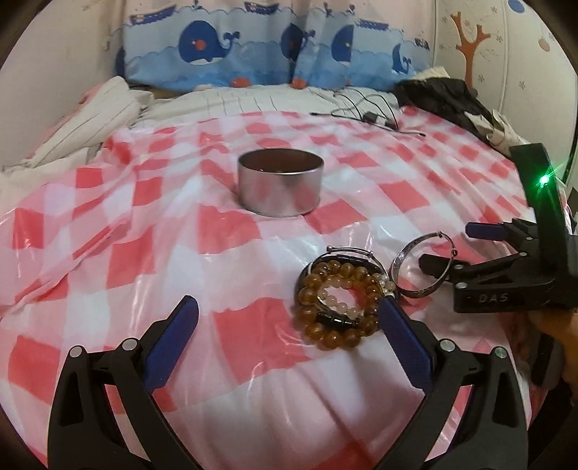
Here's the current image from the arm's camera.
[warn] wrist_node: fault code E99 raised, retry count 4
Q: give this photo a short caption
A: gripper over jewellery on a bed
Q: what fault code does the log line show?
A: E99
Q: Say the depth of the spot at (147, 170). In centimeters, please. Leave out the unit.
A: 28.5
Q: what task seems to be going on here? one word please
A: tidying
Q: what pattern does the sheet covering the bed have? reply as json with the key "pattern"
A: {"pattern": "checked"}
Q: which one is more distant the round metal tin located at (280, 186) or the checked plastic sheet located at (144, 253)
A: round metal tin
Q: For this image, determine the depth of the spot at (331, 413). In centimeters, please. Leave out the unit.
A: 8.7
